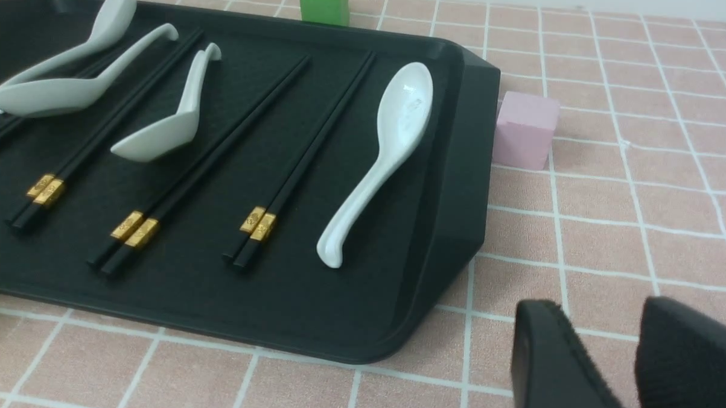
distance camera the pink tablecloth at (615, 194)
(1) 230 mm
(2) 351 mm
(2) 351 mm
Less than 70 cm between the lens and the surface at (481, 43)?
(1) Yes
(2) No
(1) Yes
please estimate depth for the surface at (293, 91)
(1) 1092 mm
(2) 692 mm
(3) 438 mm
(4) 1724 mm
(3) 438 mm
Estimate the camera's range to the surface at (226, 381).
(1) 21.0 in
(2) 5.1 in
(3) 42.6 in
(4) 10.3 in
(4) 10.3 in
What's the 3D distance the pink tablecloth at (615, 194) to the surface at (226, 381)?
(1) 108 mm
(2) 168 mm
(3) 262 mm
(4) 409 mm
(3) 262 mm
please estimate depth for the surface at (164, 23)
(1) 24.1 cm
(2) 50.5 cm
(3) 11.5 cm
(2) 50.5 cm
